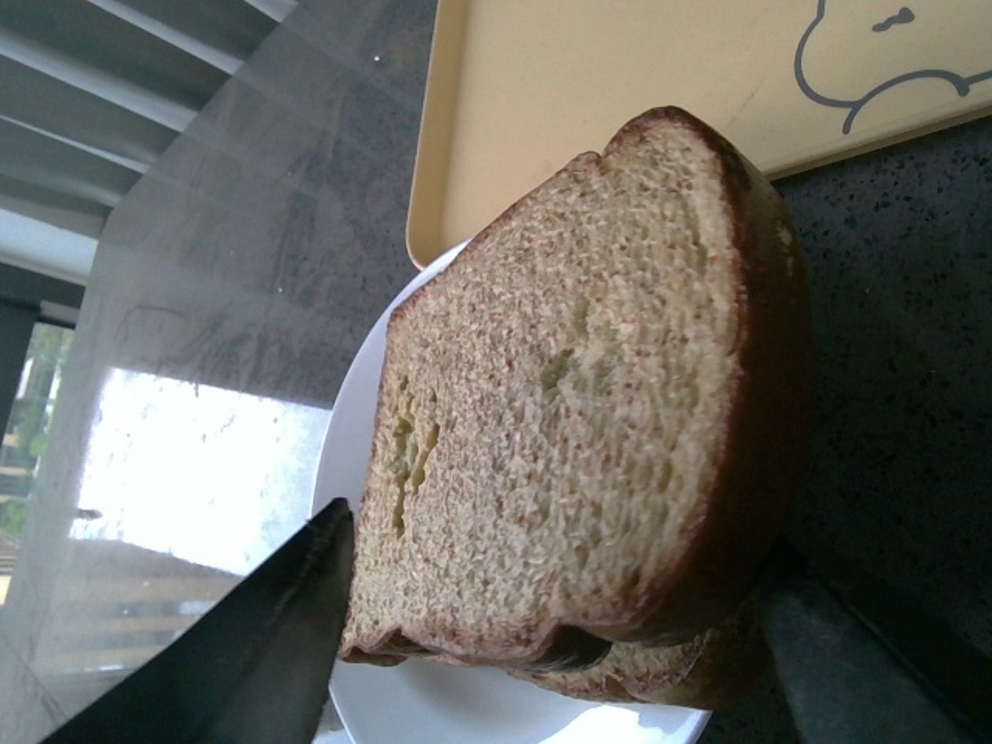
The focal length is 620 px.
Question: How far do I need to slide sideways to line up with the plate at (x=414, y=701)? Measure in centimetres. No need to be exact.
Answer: 4 left

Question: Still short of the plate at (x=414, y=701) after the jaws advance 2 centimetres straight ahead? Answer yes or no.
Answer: yes

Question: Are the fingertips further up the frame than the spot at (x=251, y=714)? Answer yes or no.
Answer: yes

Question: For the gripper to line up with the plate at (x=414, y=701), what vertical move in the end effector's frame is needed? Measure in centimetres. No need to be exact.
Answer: 13 down

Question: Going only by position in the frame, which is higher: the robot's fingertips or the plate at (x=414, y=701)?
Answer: the robot's fingertips

